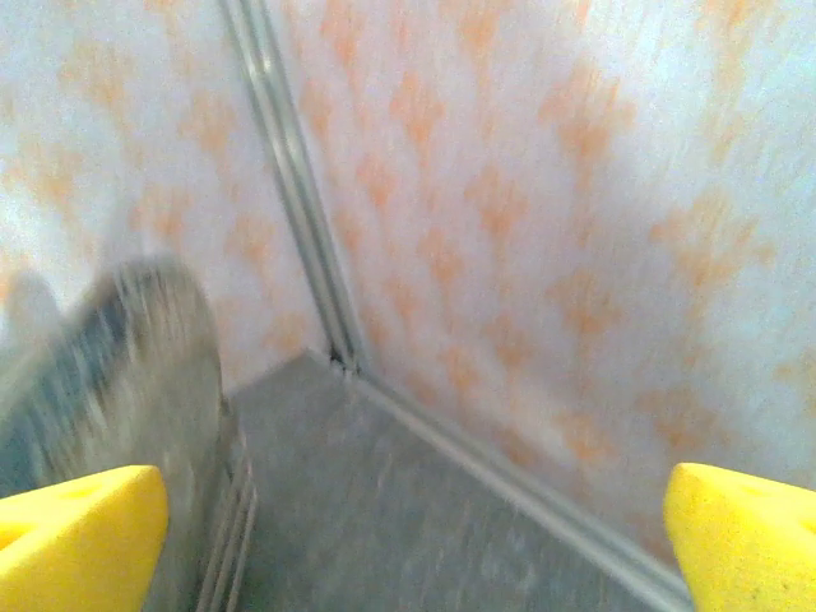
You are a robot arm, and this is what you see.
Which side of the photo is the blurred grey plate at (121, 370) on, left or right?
Left
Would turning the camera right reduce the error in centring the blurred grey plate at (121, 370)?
No
